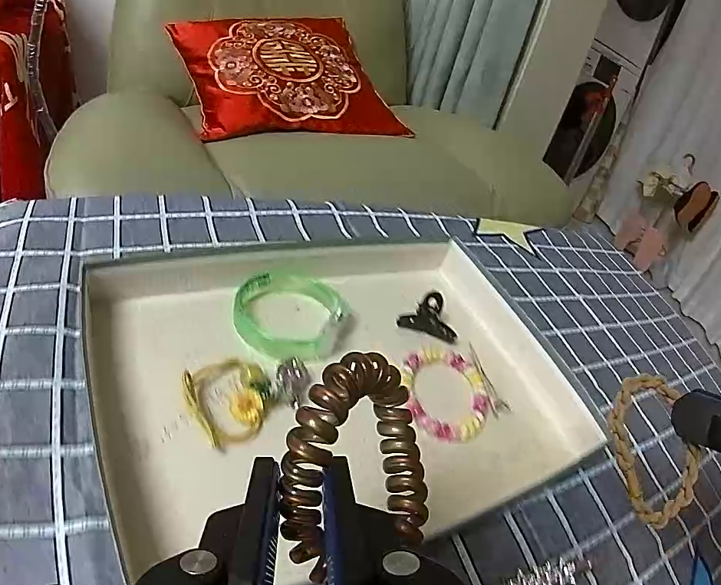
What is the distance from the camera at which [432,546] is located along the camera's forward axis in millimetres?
216

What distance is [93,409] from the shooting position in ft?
0.61

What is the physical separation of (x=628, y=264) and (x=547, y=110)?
890 mm

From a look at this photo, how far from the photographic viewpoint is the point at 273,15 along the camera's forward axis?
0.99 meters

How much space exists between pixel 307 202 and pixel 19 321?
10.90 inches

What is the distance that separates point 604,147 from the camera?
1989 millimetres

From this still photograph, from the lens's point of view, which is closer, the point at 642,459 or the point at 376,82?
the point at 642,459

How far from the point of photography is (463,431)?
27.4 cm

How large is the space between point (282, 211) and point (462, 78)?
3.238 feet

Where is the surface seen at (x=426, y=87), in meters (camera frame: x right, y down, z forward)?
(0.204, -0.601, 1.285)

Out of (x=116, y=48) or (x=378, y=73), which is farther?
(x=378, y=73)

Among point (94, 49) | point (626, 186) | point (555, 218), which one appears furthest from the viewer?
point (626, 186)

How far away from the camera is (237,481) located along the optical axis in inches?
8.29

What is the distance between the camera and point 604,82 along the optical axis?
1688mm

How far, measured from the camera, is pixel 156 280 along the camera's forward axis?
28.4 cm

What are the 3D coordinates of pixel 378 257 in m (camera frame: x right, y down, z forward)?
(0.014, -0.028, 0.369)

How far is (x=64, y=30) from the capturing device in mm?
995

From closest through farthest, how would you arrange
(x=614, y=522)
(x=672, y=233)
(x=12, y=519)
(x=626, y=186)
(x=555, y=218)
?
(x=12, y=519) → (x=614, y=522) → (x=555, y=218) → (x=672, y=233) → (x=626, y=186)

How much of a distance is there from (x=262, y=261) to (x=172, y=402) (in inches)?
4.76

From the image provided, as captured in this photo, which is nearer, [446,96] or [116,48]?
[116,48]

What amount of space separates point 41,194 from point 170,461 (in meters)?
0.66

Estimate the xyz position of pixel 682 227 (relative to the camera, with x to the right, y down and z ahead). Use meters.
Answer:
(1.620, -0.373, 1.966)

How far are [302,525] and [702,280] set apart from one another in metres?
2.51
